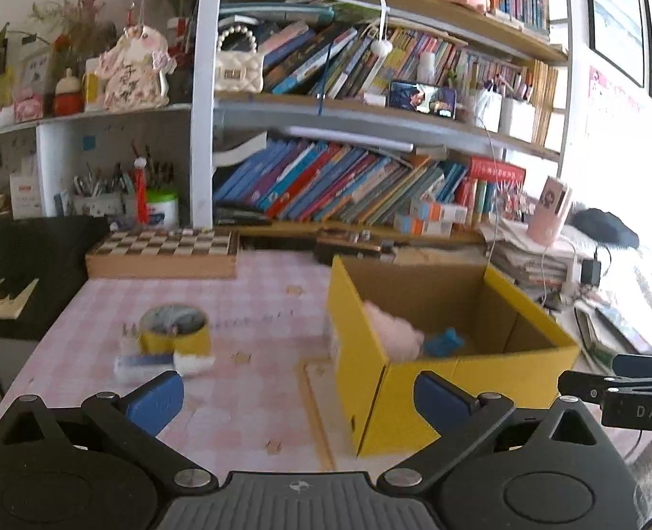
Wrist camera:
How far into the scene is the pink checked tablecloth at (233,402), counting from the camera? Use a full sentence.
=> The pink checked tablecloth at (233,402) lies at roughly 13.8 in from the camera.
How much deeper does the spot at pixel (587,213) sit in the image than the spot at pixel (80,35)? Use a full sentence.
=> The spot at pixel (587,213) is more remote from the camera than the spot at pixel (80,35) by 24.2 in.
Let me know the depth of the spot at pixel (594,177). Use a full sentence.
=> The spot at pixel (594,177) is at a depth of 48.5 in.
